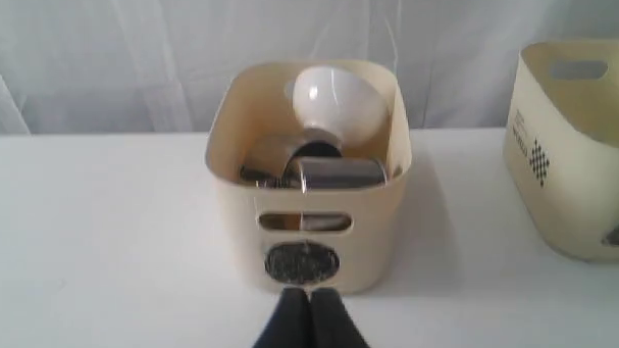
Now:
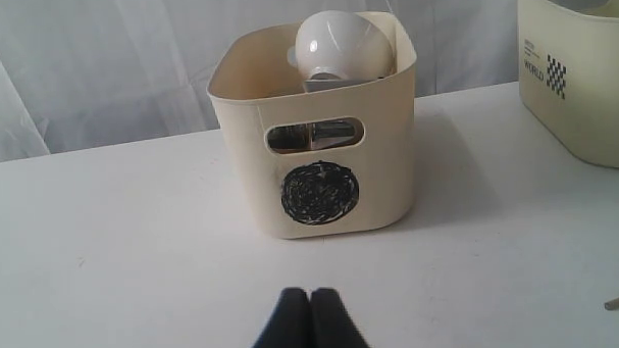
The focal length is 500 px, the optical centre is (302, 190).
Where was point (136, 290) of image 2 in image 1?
[115, 334]
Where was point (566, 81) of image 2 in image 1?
[547, 173]
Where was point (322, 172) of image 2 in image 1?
[307, 248]
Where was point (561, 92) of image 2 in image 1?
[540, 179]
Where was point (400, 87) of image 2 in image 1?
[393, 192]
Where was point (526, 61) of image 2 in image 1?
[514, 128]
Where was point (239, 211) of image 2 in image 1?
[220, 250]
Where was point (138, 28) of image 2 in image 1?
[131, 20]
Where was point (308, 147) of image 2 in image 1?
[297, 227]
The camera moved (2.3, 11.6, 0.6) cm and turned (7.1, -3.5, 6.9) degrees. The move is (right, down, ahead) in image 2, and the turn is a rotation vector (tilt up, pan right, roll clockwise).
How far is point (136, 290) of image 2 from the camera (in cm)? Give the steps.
Match in image 1: (115, 334)
Lens distortion: small
With the camera's turn undone = (115, 334) rotated by (-7.1, 3.5, -6.9) degrees = (164, 421)
Shift in y = 421 - 290 = 131 px
Pixels from centre = 421 - 190 = 231 px
Depth = (focal length × move down - pixels from centre × move ahead) / shift = (500 × 11.6 - 231 × 0.6) / 131 = (5800 - 138.6) / 131 = 5661.4 / 131 = 43.2 cm
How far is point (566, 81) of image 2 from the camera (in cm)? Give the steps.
Match in image 1: (547, 173)
Lens distortion: small
With the camera's turn undone = (547, 173) rotated by (-7.1, 3.5, -6.9) degrees = (586, 203)
Shift in y = 203 - 81 = 122 px
Pixels from centre = 203 - 190 = 13 px
Depth = (focal length × move down - pixels from centre × move ahead) / shift = (500 × 11.6 - 13 × 0.6) / 122 = (5800 - 7.8) / 122 = 5792.2 / 122 = 47.5 cm
